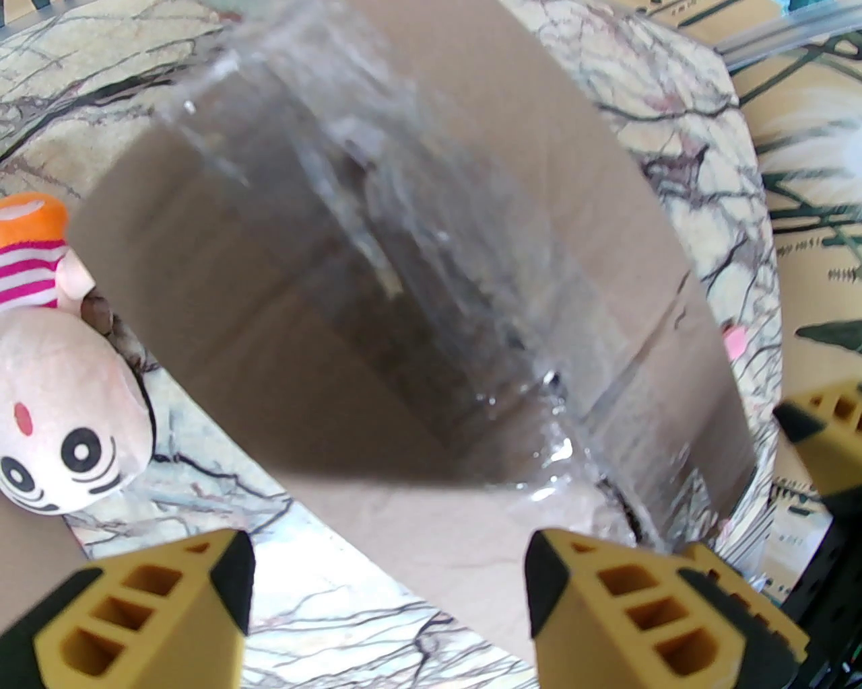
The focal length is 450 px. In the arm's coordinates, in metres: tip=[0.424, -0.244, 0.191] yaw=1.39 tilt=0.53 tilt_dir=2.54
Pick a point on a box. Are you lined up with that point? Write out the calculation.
Box: at (471, 202)
Going straight down, the gripper lands at: (353, 512)
Error right in the image ≈ 0.022 m
Error up in the image ≈ 0.074 m
Image right, in the arm's axes = (cos(yaw), sin(yaw)) = (cos(1.39), sin(1.39)) = (0.180, 0.984)
Image up, in the arm's axes = (-sin(yaw), cos(yaw)) = (-0.984, 0.180)
Move = error right * image right + error up * image up = 0.022 * (0.180, 0.984) + 0.074 * (-0.984, 0.180) = (-0.069, 0.035) m
New position = tip + move = (0.424, -0.244) + (-0.069, 0.035) = (0.355, -0.209) m
Distance to move = sqrt((-0.069)^2 + 0.035^2) = 0.077 m
Lined up (within 0.02 m)? 0.077 >= 0.02, so no
